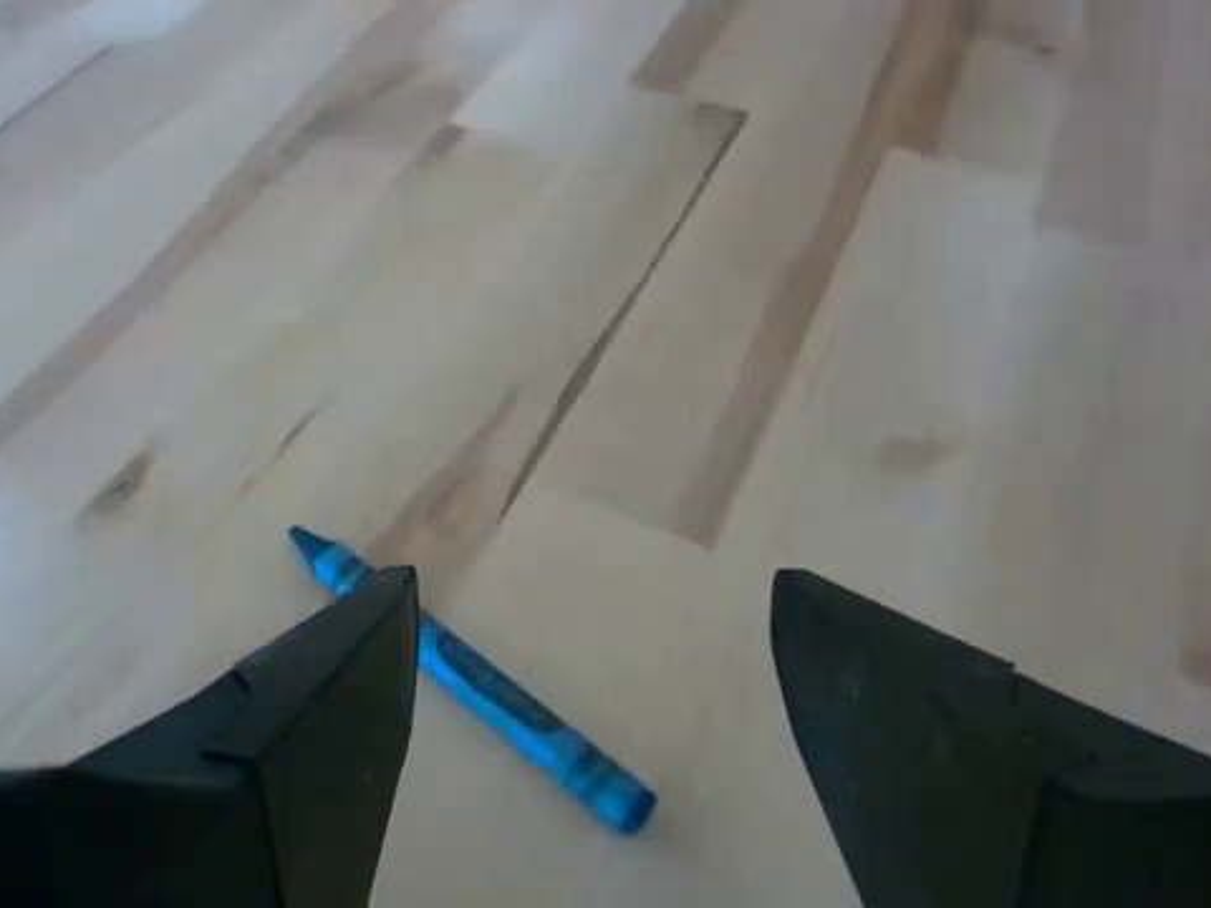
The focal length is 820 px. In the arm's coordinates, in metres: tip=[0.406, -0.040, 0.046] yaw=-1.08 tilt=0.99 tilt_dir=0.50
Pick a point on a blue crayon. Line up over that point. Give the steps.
Blue crayon: pixel (571, 757)
Where the gripper would land: (584, 724)
Error right in the picture ≈ -0.002 m
Error up in the picture ≈ -0.007 m
Picture right, in the arm's axes = (cos(yaw), sin(yaw)) = (cos(-1.08), sin(-1.08)) = (0.471, -0.882)
Picture up, in the arm's axes = (-sin(yaw), cos(yaw)) = (0.882, 0.471)
Move = error right × picture right + error up × picture up = -0.002 × (0.471, -0.882) + (-0.007) × (0.882, 0.471) = (-0.007, -0.002) m
Target = tip + move = (0.406, -0.040) + (-0.007, -0.002) = (0.399, -0.042) m
Distance to move = √((-0.007)² + (-0.002)²) = 0.007 m
Lined up to begin with (within 0.02 m)? 0.007 < 0.02, so yes
